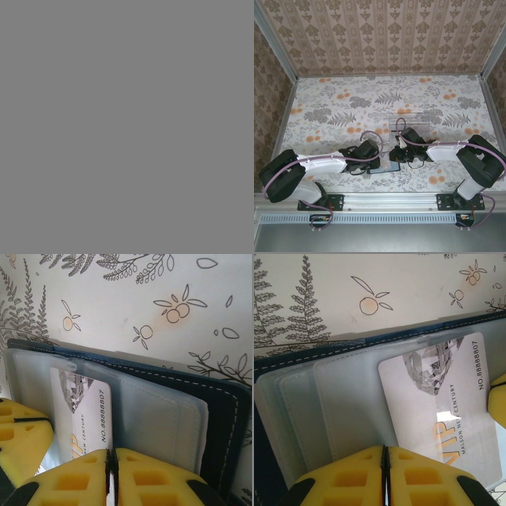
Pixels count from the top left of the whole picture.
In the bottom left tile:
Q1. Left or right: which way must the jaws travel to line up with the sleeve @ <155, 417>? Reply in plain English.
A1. Pretty sure it's right.

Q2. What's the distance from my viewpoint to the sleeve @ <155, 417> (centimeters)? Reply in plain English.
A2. The camera is 8.0 centimetres from the sleeve @ <155, 417>.

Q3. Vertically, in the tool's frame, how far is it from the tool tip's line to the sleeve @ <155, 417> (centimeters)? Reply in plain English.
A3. Just 2.5 centimetres up.

